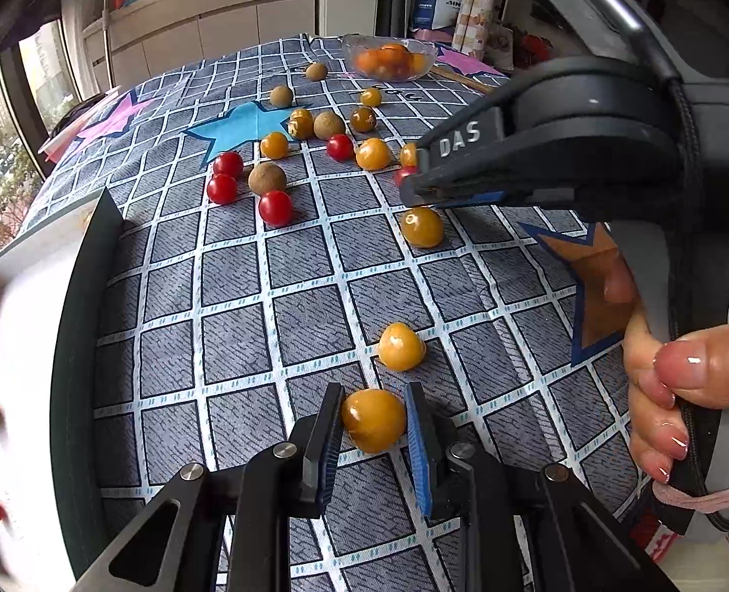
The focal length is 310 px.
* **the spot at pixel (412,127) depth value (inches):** 9.8
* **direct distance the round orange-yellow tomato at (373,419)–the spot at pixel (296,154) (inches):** 8.0
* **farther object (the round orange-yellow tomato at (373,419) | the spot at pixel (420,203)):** spot at pixel (420,203)
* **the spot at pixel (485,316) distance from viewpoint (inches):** 5.9
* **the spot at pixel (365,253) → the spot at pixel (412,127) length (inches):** 6.3
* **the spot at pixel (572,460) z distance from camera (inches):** 4.2
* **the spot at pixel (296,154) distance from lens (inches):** 8.7
